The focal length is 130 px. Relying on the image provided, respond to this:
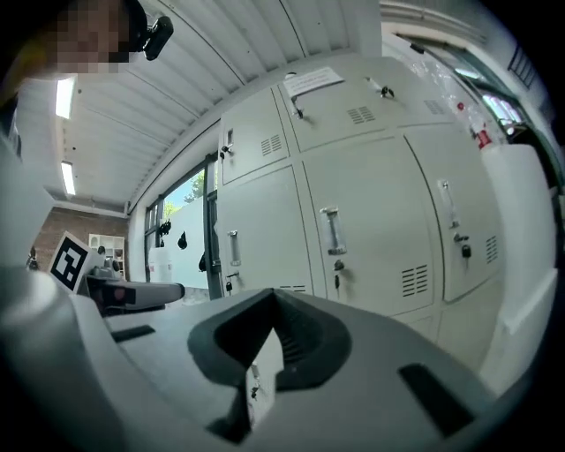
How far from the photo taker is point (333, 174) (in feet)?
1.00

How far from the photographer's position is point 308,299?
0.09 metres

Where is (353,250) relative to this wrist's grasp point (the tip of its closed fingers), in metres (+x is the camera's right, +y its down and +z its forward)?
(0.178, 0.000, 0.162)

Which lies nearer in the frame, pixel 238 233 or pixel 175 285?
pixel 175 285

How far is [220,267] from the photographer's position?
135.5cm

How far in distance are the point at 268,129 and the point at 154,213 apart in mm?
3523

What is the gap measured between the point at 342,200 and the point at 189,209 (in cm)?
207.4

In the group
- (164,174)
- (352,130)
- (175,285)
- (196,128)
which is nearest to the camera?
(175,285)

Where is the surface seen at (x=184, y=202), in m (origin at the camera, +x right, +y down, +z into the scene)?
(-1.466, -0.381, 1.894)

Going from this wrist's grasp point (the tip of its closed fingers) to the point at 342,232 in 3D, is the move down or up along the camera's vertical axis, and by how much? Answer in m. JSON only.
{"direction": "up", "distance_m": 0.038}

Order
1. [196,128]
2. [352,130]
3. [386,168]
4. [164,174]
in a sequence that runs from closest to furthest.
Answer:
[386,168] < [352,130] < [196,128] < [164,174]

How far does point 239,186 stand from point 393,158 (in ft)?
1.46

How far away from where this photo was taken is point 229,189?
44.1 cm

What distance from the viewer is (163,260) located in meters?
1.14

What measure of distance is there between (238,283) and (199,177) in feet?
6.43

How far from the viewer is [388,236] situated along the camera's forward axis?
0.784 ft

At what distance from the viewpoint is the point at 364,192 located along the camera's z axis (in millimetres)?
270

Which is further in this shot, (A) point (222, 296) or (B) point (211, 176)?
(B) point (211, 176)

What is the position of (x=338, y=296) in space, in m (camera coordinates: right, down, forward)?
(0.143, 0.160, 0.269)

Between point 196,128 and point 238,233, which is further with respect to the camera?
point 196,128

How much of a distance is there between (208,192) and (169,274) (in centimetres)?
105.2

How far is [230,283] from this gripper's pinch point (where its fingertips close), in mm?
313

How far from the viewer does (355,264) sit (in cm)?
26.3

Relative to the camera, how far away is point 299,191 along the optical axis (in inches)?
13.23

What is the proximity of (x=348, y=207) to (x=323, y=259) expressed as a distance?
13.5 cm

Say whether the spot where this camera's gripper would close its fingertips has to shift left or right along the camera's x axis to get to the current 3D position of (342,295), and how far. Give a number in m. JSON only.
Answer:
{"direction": "right", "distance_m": 0.159}

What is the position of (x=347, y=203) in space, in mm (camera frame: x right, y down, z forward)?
(164, -52, 284)
